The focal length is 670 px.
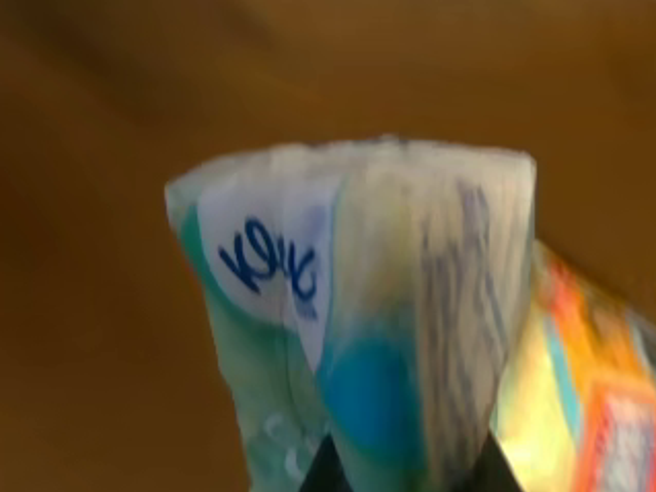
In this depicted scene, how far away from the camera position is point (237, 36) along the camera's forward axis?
0.938 ft

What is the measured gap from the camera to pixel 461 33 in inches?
14.56

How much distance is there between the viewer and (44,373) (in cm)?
22.8

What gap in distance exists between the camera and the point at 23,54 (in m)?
0.237

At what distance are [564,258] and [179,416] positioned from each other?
254mm

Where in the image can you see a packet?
[360, 268]

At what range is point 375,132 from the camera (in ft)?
1.061

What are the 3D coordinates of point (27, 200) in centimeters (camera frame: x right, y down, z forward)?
(-9.9, -1.5, 23.2)

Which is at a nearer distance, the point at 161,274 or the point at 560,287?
the point at 161,274

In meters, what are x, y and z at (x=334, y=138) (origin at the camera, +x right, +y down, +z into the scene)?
(0.004, -0.049, 0.308)

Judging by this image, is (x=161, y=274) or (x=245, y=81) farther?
(x=245, y=81)

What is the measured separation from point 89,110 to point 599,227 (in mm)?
322

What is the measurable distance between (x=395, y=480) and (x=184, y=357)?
0.193m

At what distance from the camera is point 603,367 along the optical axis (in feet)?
1.139

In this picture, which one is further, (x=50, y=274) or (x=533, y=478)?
(x=533, y=478)

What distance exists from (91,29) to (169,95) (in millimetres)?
35

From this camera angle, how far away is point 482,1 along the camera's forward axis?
1.262ft

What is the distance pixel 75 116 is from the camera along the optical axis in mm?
244
